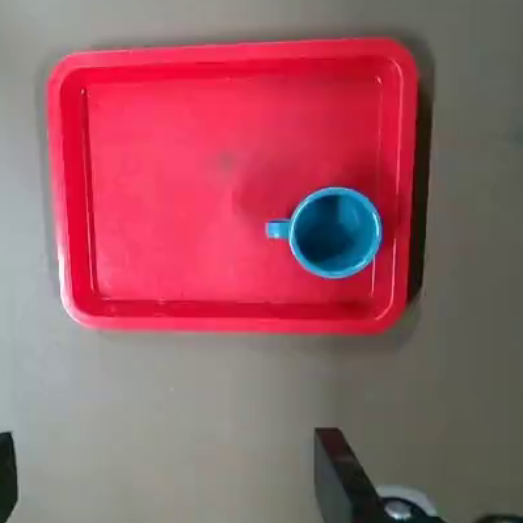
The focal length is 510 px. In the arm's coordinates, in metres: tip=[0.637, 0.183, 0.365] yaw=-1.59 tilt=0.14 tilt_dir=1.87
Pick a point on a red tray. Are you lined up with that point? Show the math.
Red tray: at (185, 146)
Where the gripper would land: (236, 254)
Offset right in the picture ≈ -0.051 m
Offset up in the picture ≈ 0.107 m
Picture right, in the arm's axes = (cos(yaw), sin(yaw)) = (cos(-1.59), sin(-1.59)) = (-0.019, -1.000)
Picture up, in the arm's axes = (-sin(yaw), cos(yaw)) = (1.000, -0.019)
Move = offset right × picture right + offset up × picture up = -0.051 × (-0.019, -1.000) + 0.107 × (1.000, -0.019) = (0.108, 0.049) m
New position = tip + move = (0.637, 0.183) + (0.108, 0.049) = (0.745, 0.232) m
Length of the move = √(0.108² + 0.049²) = 0.119 m
Lined up (within 0.02 m)? 0.119 ≥ 0.02, so no
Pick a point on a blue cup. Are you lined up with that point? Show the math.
Blue cup: at (333, 228)
Where the gripper would land: (236, 254)
Offset right in the picture ≈ 0.092 m
Offset up in the picture ≈ 0.028 m
Picture right, in the arm's axes = (cos(yaw), sin(yaw)) = (cos(-1.59), sin(-1.59)) = (-0.019, -1.000)
Picture up, in the arm's axes = (-sin(yaw), cos(yaw)) = (1.000, -0.019)
Move = offset right × picture right + offset up × picture up = 0.092 × (-0.019, -1.000) + 0.028 × (1.000, -0.019) = (0.026, -0.093) m
New position = tip + move = (0.637, 0.183) + (0.026, -0.093) = (0.663, 0.090) m
Length of the move = √(0.026² + (-0.093)²) = 0.097 m
Lined up (within 0.02 m)? 0.097 ≥ 0.02, so no
